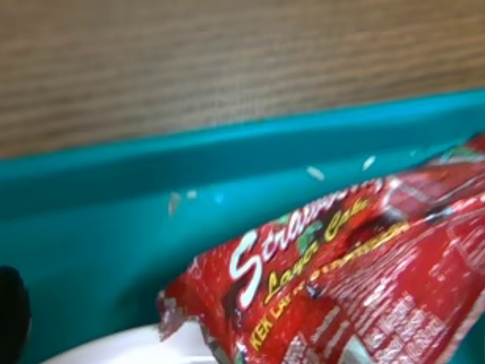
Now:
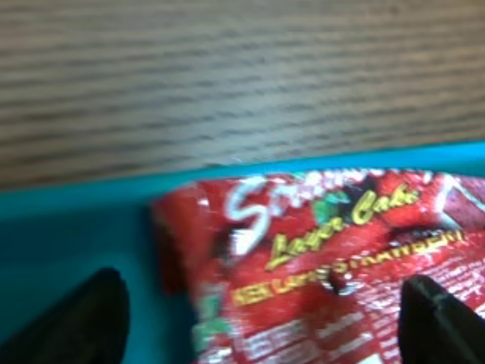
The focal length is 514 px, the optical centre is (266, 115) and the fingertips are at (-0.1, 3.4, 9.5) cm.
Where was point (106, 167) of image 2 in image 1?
[114, 135]
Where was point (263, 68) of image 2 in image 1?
[233, 53]
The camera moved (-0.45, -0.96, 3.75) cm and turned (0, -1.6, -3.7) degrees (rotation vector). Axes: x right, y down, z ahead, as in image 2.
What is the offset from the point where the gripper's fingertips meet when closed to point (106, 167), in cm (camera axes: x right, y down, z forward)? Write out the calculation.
Same point in image 1: (114, 135)
Lens distortion: small
With the camera's turn undone = (114, 135) rotated by (0, 1.6, 3.7) degrees = (129, 126)
Parallax in y = 126 - 167 = -41 px
Pixels from centre = 126 - 115 = 11 px
Depth = (focal length · move down - pixels from centre · move ahead) / parallax = (514 · (-0.96) - 11 · 3.75) / (-41) = (-493.44 - 41.25) / (-41) = -534.69 / (-41) = 13.0 cm
Right of the camera = (x - centre x) · depth / focal length = (106 - 266) · 13.0 / 514 = -4.0 cm
Down from the camera = (y - centre y) · depth / focal length = (167 - 115) · 13.0 / 514 = 1.3 cm
Offset = (right, down, depth) - fingertips = (-4.0, 1.3, 13.0) - (-0.1, 3.4, 9.5) = (-3.9, -2.1, 3.5) cm
Between the fingers? no
